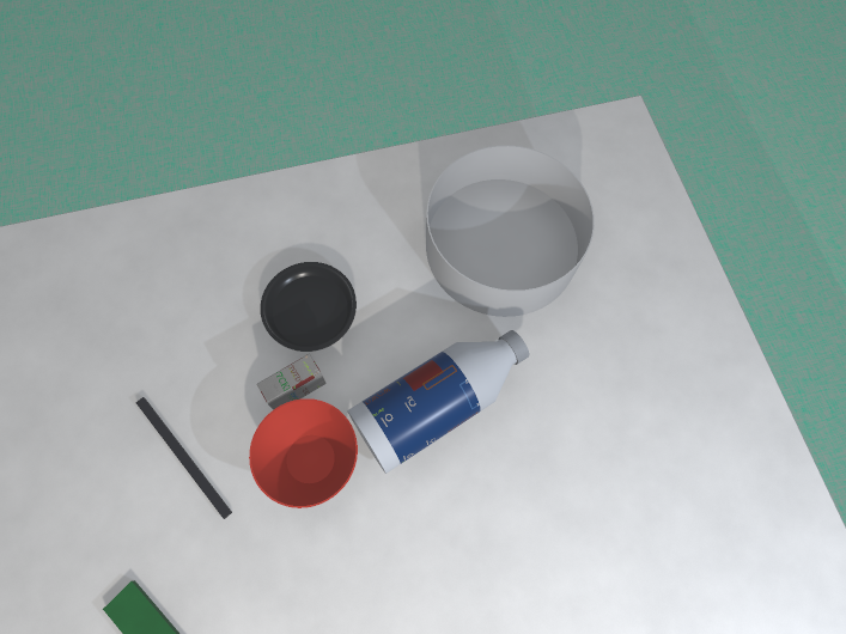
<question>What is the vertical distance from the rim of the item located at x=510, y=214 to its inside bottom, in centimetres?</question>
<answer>5.8</answer>
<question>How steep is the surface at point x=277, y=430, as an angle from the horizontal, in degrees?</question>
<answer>60</answer>
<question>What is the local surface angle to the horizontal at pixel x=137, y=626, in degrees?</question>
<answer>0</answer>
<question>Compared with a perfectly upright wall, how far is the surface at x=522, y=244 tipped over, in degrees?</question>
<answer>90</answer>
